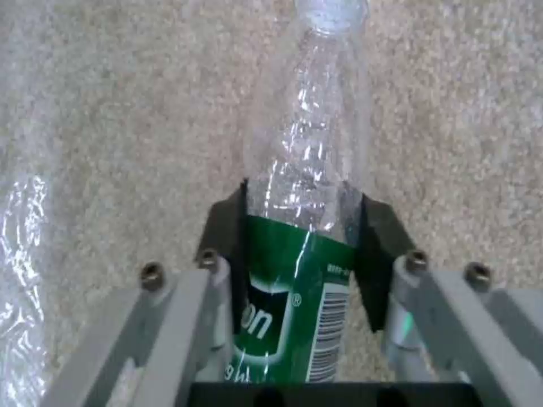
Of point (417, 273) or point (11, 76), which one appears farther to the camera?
point (11, 76)

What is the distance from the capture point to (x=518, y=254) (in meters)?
0.14

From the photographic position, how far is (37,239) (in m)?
0.16

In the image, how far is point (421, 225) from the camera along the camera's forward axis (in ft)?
0.46

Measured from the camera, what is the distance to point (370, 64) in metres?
0.14

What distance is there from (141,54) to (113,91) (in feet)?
0.08

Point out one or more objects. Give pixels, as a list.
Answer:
- clear bottle (307,169)

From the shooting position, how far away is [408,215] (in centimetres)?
14.1

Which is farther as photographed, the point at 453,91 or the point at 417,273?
the point at 453,91

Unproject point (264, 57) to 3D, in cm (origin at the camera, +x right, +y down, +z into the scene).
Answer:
(-0.4, -6.1, 15.2)

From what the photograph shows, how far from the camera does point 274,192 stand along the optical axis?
4.41 inches

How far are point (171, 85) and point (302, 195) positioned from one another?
9.7cm

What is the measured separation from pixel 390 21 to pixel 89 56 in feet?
0.57

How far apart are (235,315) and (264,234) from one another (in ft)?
0.08

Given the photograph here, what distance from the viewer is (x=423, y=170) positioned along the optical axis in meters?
0.14

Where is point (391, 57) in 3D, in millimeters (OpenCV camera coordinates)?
(62, -58, 142)

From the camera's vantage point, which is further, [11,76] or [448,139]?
[11,76]

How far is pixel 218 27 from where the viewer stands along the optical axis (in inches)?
6.11
